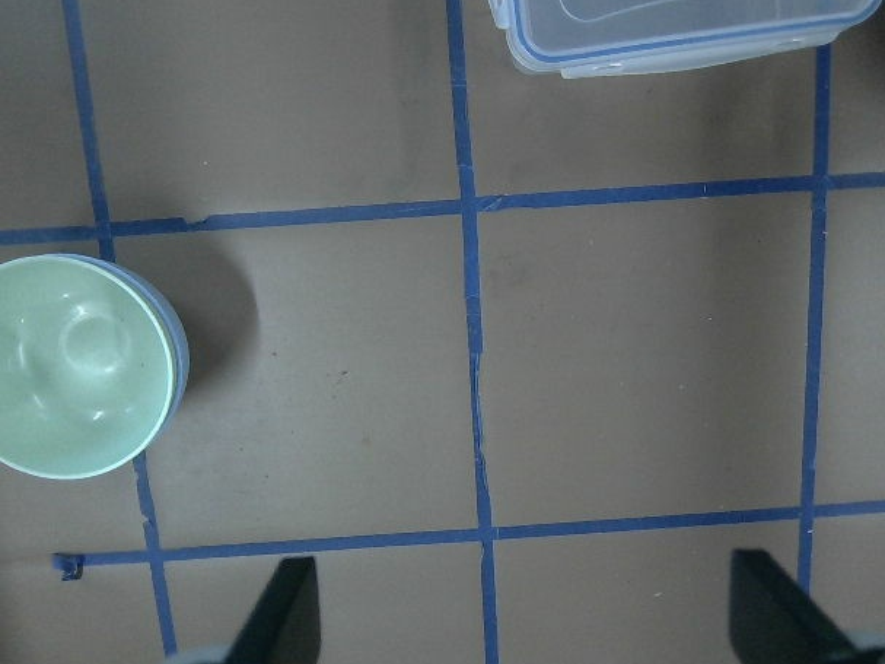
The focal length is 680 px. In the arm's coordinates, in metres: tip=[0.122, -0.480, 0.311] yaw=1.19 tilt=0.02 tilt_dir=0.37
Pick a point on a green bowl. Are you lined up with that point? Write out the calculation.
Green bowl: at (92, 385)
Where the gripper would land: (481, 350)
Gap right in the picture ≈ -0.266 m
Gap up in the picture ≈ -0.015 m
Picture right, in the arm's axes = (cos(yaw), sin(yaw)) = (cos(1.19), sin(1.19)) = (0.372, 0.928)
Picture up, in the arm's axes = (-sin(yaw), cos(yaw)) = (-0.928, 0.372)
Move = gap right × picture right + gap up × picture up = -0.266 × (0.372, 0.928) + (-0.015) × (-0.928, 0.372) = (-0.085, -0.252) m
New position = tip + move = (0.122, -0.480) + (-0.085, -0.252) = (0.037, -0.732) m
Length of the move = √((-0.085)² + (-0.252)²) = 0.266 m
Lined up (within 0.02 m)? 0.266 ≥ 0.02, so no
